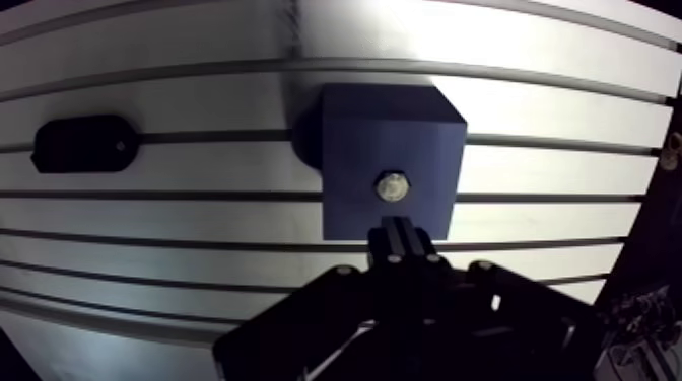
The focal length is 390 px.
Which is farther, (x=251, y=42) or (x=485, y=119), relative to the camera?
(x=485, y=119)

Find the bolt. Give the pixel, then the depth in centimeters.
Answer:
[393, 185], 20.4 centimeters

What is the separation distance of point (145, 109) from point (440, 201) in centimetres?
21.2

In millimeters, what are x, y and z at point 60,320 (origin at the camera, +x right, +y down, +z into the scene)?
(-331, 157, 383)

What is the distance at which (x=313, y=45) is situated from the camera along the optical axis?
0.23m

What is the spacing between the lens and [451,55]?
23.4 cm

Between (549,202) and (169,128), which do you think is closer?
(169,128)

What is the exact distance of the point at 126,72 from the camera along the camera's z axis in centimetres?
24.9

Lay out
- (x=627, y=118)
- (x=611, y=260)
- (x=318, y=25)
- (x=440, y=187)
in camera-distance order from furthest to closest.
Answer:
(x=611, y=260)
(x=627, y=118)
(x=318, y=25)
(x=440, y=187)

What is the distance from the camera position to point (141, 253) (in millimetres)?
330

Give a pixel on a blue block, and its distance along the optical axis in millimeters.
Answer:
(391, 162), 200 millimeters

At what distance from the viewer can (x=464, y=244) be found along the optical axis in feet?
1.04

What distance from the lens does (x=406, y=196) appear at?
8.25 inches

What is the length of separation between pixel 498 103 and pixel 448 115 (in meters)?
0.08

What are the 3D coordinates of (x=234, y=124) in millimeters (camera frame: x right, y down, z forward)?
(-64, -49, 264)

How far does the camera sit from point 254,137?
0.904ft

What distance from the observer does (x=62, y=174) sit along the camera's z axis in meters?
0.29

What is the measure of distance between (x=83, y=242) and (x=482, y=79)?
1.234 feet

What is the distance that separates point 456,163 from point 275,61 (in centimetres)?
13.4
